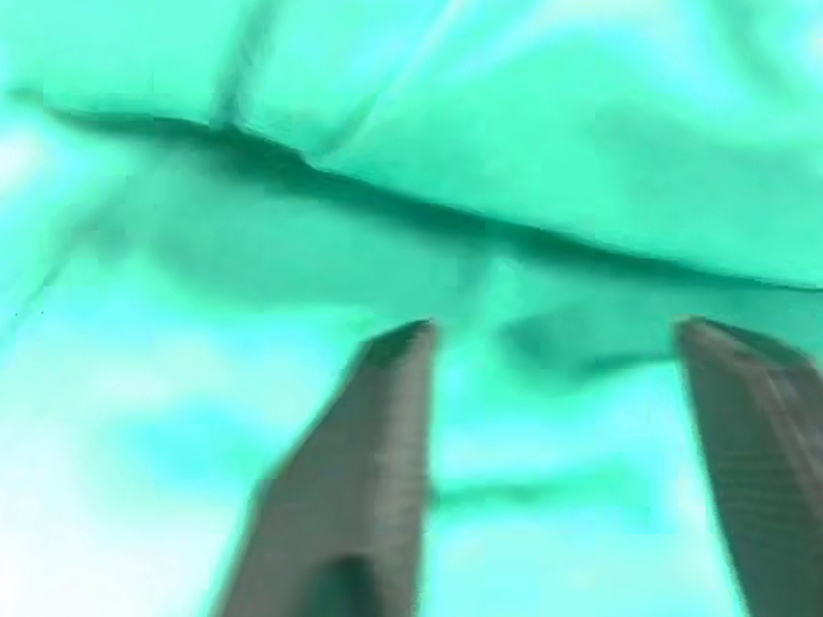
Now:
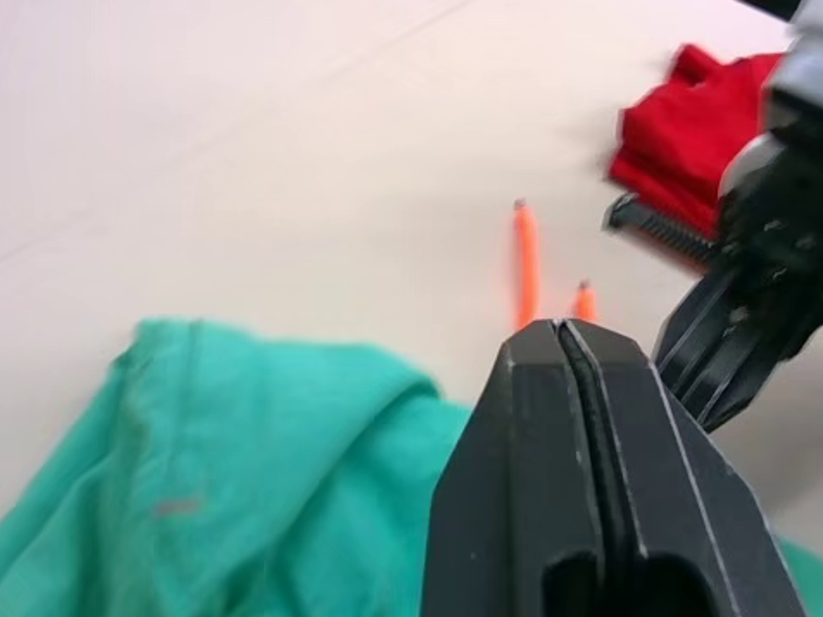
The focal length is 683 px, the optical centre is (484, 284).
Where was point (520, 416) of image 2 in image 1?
on the gripper
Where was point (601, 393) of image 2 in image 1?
on the gripper
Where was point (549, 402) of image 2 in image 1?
on the gripper
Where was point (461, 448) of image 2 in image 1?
on the gripper
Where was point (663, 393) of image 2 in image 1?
on the gripper
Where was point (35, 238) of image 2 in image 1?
out of view
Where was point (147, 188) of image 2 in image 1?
out of view
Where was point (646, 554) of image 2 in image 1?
on the gripper
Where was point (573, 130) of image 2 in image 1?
out of view
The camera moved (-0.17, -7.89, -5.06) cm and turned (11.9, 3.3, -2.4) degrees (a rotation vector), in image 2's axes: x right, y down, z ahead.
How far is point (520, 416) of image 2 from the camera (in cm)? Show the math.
Match in image 1: it moves with the camera, so can't triangulate
Estimated depth ≈ 6.9 cm
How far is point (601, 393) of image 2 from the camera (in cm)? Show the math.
Match in image 1: it moves with the camera, so can't triangulate
Estimated depth ≈ 7.2 cm
